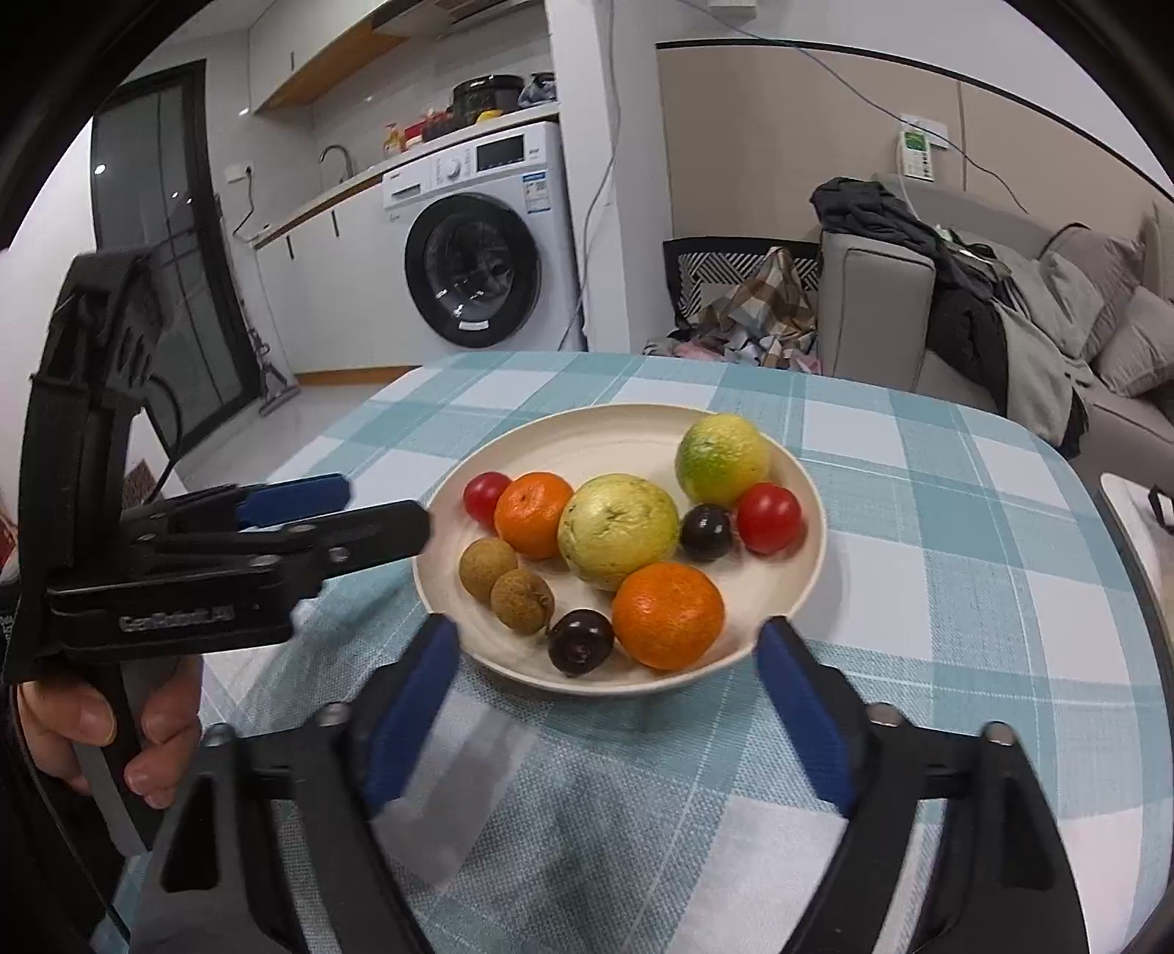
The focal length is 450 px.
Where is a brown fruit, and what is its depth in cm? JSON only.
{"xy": [519, 601], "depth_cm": 17.2}
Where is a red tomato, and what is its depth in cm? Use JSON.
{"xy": [768, 508], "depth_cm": 19.3}
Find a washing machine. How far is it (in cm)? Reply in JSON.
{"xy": [478, 216], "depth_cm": 98.1}
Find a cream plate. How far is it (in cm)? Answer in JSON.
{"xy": [580, 445], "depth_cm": 28.6}
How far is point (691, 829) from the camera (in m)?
0.121
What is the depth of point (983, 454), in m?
0.255
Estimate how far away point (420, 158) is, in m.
0.961
